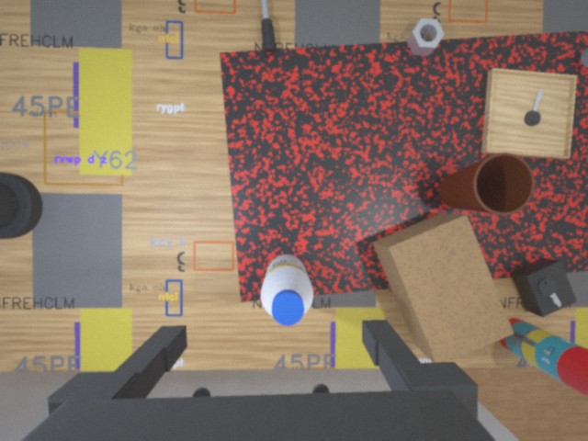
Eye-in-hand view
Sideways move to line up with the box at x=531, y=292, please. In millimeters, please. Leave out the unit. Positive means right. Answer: 344
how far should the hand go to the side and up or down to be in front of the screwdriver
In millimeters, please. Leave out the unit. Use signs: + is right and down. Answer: (-24, -300)
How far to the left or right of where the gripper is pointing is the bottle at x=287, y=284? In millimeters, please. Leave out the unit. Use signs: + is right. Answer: 4
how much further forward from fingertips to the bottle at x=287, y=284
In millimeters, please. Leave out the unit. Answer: 139
